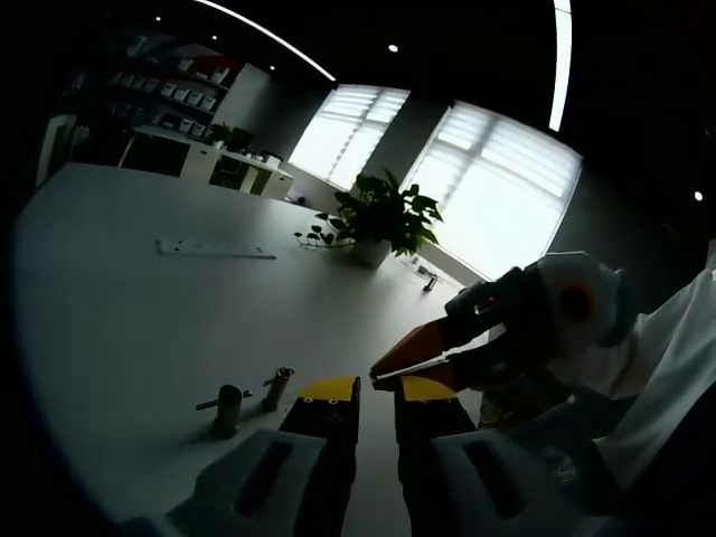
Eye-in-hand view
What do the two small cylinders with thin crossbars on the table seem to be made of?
They seem to be made of metal.
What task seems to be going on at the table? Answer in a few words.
Handling small objects with grippers
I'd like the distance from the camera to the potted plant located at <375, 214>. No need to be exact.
0.8 m
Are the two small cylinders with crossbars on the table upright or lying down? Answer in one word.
Upright
